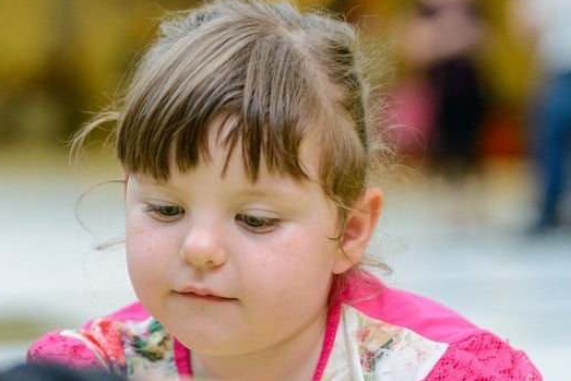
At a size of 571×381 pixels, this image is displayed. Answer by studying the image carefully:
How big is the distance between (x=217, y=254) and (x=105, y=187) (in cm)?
81

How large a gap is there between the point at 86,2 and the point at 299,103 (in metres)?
31.7

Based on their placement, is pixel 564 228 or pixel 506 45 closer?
pixel 564 228

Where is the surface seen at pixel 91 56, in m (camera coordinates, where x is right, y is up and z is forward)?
(-2.53, 1.75, 34.44)

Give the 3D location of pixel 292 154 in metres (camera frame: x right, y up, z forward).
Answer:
(0.01, 0.04, 2.84)

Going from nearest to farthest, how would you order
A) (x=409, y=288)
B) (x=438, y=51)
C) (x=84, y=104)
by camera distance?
(x=409, y=288)
(x=438, y=51)
(x=84, y=104)

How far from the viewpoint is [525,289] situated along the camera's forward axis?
36.1 feet

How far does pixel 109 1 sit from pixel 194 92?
32.0 metres

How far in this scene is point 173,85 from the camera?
2870 millimetres

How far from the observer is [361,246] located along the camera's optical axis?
3.12 m

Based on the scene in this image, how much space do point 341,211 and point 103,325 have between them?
0.37 meters

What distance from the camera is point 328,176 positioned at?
2936 mm

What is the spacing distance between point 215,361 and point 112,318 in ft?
0.91

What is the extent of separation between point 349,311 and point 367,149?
19 centimetres

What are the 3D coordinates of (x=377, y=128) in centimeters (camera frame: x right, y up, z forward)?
(11, 8, 328)

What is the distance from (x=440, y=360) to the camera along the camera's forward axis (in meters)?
2.95

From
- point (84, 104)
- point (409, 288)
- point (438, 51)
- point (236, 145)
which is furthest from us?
point (84, 104)

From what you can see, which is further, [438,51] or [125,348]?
[438,51]

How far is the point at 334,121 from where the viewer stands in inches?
118

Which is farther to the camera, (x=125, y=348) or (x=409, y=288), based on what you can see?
(x=409, y=288)

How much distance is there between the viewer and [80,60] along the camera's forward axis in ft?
112

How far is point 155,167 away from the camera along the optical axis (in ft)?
9.26

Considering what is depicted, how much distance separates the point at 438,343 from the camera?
9.87 ft
